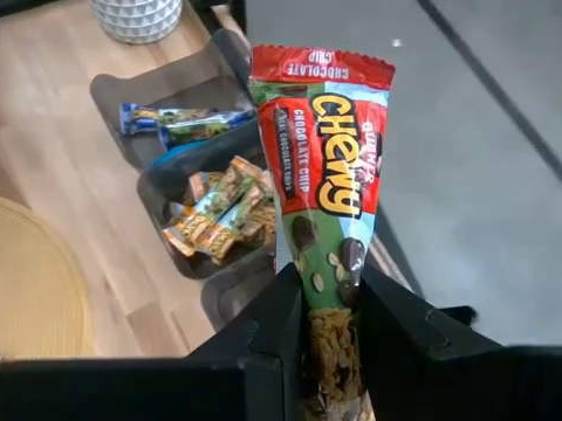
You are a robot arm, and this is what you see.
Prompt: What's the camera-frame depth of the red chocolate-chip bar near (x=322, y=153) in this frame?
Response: 9.4 cm.

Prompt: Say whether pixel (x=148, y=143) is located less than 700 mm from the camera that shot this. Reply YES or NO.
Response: YES.

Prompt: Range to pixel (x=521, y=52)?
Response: 180.8 cm.

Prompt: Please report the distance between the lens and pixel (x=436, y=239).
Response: 146.4 cm.

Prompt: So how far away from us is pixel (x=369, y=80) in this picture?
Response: 10.1 cm.

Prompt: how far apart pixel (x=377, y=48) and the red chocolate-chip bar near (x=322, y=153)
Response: 184.6 cm.

